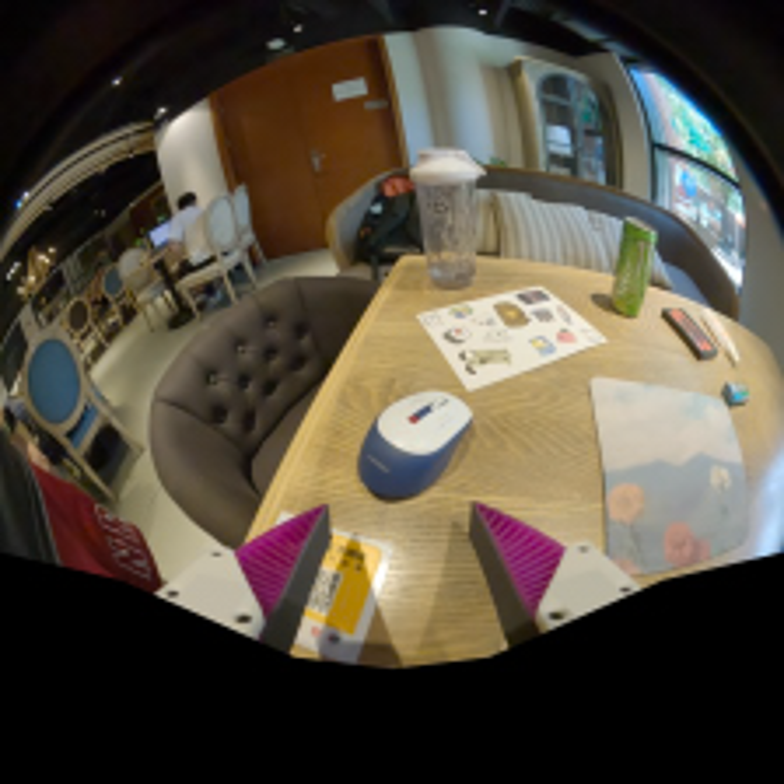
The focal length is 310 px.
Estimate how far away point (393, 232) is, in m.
1.094
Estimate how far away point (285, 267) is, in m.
2.873
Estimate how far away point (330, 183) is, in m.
2.548
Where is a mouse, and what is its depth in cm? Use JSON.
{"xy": [411, 442], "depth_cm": 23.2}
